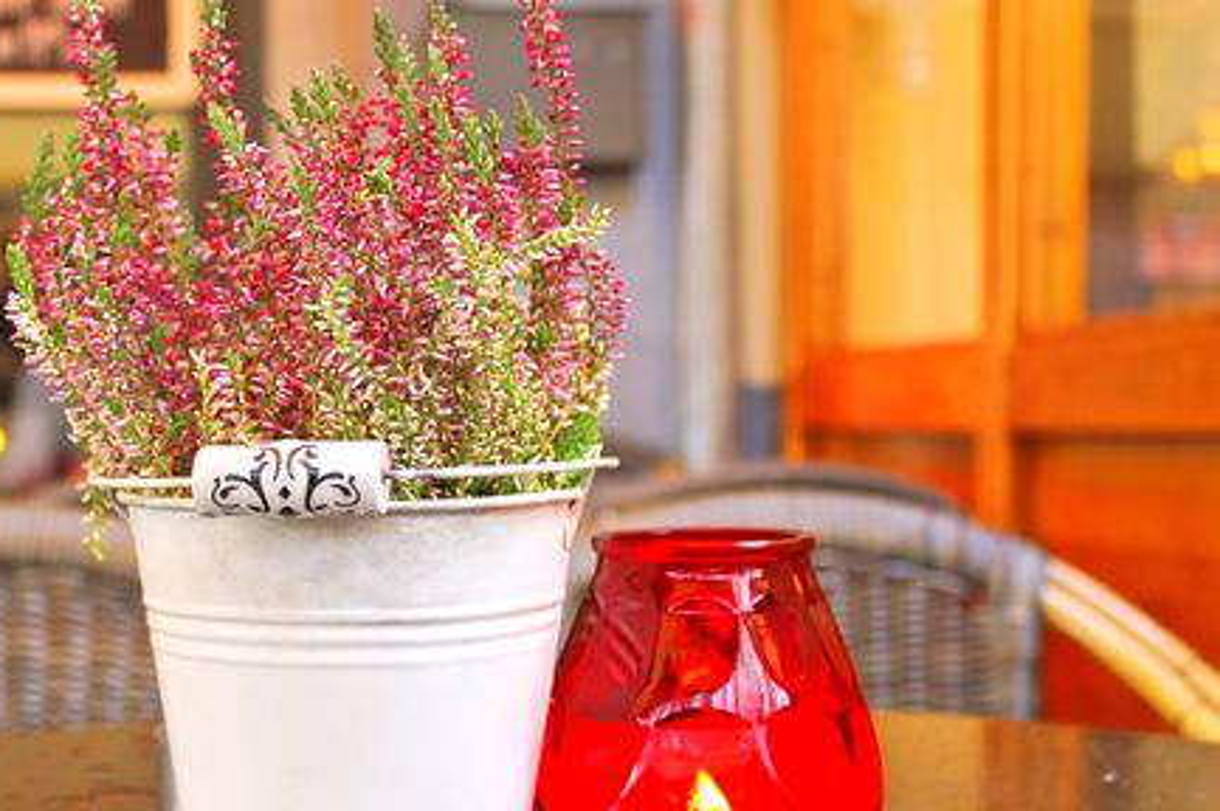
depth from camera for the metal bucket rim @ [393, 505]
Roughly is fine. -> 90 centimeters
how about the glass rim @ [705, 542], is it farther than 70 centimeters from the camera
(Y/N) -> Y
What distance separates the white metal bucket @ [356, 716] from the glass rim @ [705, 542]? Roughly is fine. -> 13 centimeters
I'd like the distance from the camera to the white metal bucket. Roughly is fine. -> 92 centimeters
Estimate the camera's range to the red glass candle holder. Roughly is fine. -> 95 centimeters
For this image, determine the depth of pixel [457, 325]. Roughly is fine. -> 90 centimeters
